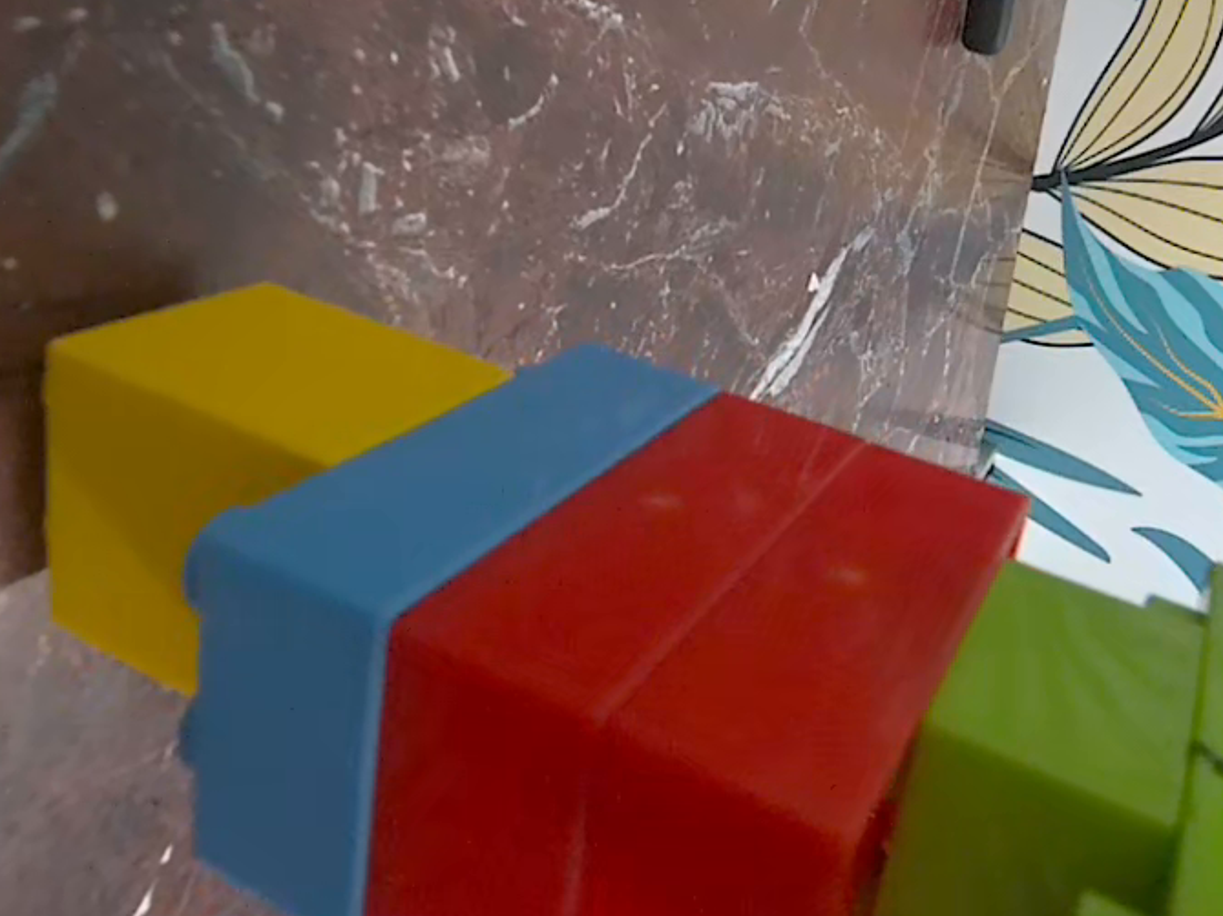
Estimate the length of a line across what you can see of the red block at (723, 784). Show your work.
Actual span ≈ 2.1 cm
Endpoints: (600, 741), (884, 842)
Apparent span = sqrt((884 - 600)^2 + (842 - 741)^2) = 301 px
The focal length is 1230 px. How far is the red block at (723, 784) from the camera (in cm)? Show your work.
Depth = focal length * actual span / apparent span = 1230 * 2.1 / 301 = 8.6 cm
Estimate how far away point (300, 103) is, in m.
0.162
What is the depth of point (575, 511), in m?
0.114
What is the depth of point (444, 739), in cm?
9.4
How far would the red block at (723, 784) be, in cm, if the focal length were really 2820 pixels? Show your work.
Depth = focal length * actual span / apparent span = 2820 * 2.1 / 301 = 19.7 cm
